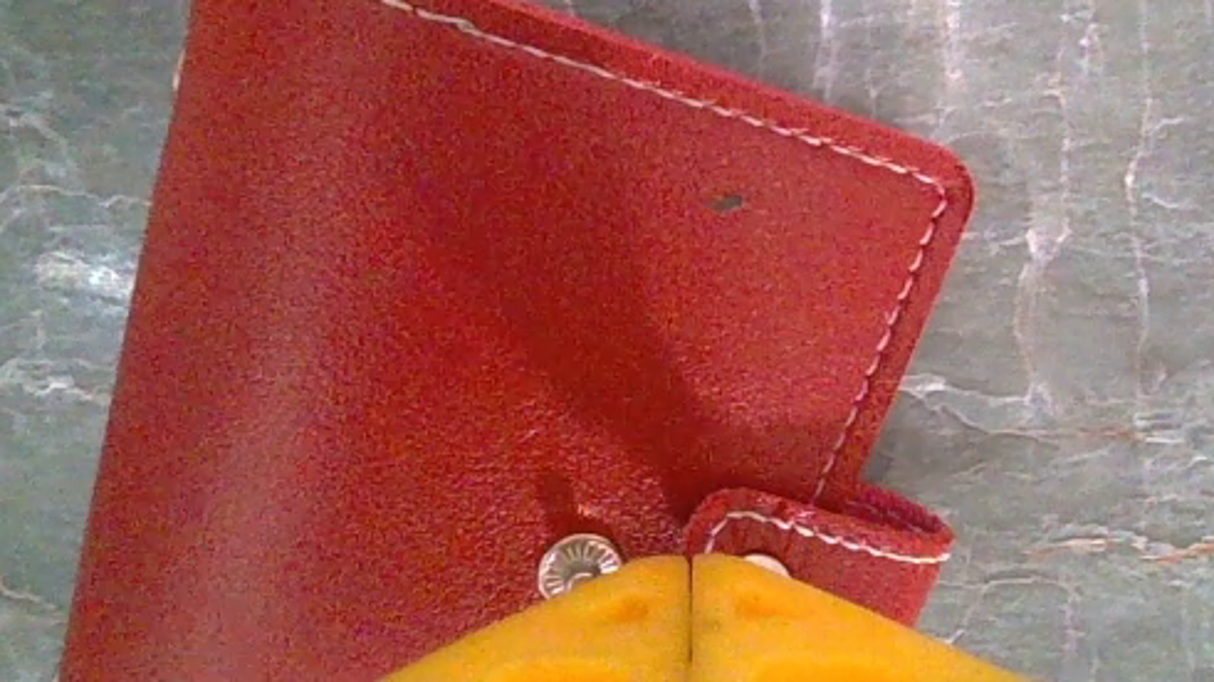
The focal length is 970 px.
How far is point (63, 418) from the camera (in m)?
0.110
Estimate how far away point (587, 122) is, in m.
0.089
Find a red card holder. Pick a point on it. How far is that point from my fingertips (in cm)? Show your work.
Where the fingertips would meet: at (696, 602), depth ≈ 9.3 cm
Red card holder: at (503, 277), depth ≈ 9.3 cm
Ahead = object depth − fingertip depth = 9.3 − 9.3 = 0.0 cm
Right of the fingertips ≈ -1.9 cm
Down from the fingertips ≈ -3.1 cm
Straight-line distance = √(ahead² + right² + down²) = √(0.0² + (-1.9)² + (-3.1)²) = 3.6 cm
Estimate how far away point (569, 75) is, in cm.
8.8
